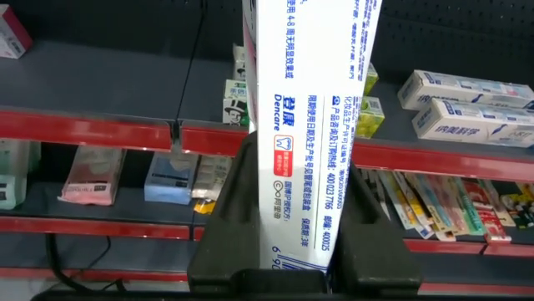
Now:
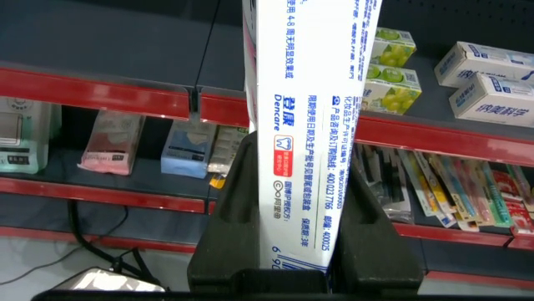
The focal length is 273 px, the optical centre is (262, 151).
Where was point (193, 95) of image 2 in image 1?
[174, 128]
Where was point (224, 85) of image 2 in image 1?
[205, 118]
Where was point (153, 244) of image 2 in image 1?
[137, 274]
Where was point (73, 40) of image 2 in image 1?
[55, 79]
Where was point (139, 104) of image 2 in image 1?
[120, 138]
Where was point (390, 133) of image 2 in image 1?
[361, 155]
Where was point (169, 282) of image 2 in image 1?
out of view
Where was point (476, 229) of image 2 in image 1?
[453, 239]
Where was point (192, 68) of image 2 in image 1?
[172, 102]
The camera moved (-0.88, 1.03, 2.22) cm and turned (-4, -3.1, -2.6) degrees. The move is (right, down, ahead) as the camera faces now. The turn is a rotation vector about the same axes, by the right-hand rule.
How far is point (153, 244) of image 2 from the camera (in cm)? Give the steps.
In image 1: (137, 274)
Lens distortion: small
Corrected for the turn = (137, 274) rotated by (4, 3.1, 2.6) degrees = (153, 244)
Disparity in x = 153 - 153 = 0 px, too small to triangulate
Estimated depth ≈ 105.3 cm
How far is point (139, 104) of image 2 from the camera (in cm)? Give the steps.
In image 1: (120, 138)
Lens distortion: small
Corrected for the turn = (120, 138) rotated by (4, 3.1, 2.6) degrees = (139, 113)
Disparity in y = 113 - 104 = 9 px, too small to triangulate
Estimated depth ≈ 36.3 cm
